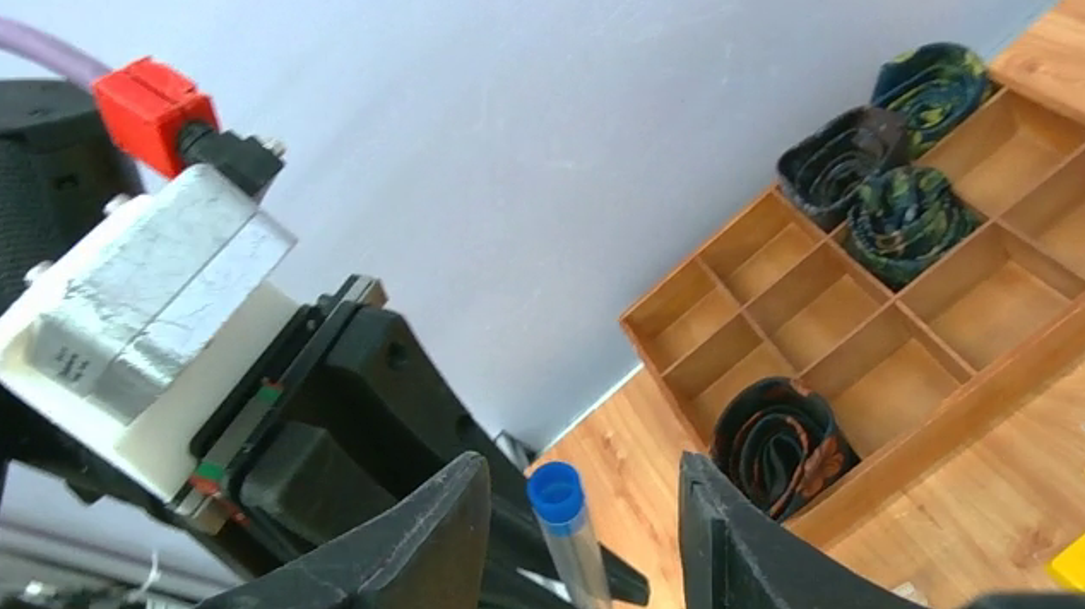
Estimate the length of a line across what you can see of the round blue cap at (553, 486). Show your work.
True size ≈ 1.6 cm
Opposite edges: (543, 465), (572, 525)
Size in the image = sqrt((572 - 543)^2 + (525 - 465)^2) = 67 px
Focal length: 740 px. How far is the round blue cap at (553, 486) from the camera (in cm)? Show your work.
Distance = focal length * true size / size in the image = 740 * 1.6 / 67 = 17.7 cm
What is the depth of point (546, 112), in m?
0.552
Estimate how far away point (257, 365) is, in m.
0.185
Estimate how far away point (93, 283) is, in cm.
13.0
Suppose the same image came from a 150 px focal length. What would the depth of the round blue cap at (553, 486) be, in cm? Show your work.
Distance = focal length * true size / size in the image = 150 * 1.6 / 67 = 3.6 cm
